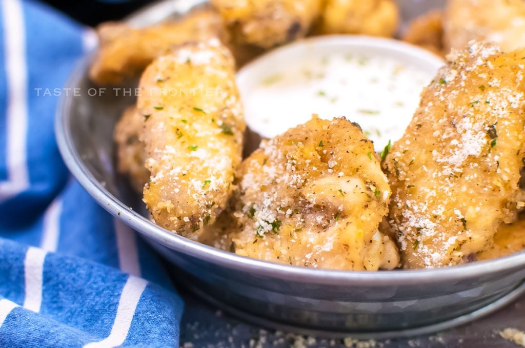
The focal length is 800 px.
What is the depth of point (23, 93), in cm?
32.0
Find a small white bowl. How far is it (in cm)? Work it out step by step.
Location: (341, 96)
Endpoints: (240, 91), (432, 78)
Span in pixels = √((432 - 240)² + (91 - 78)²) = 192 px
Actual span ≈ 7.0 cm
Distance from the camera = focal length · actual span / span in pixels = 800 · 7.0 / 192 = 29.2 cm
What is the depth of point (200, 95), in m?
0.24
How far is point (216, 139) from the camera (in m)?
0.24
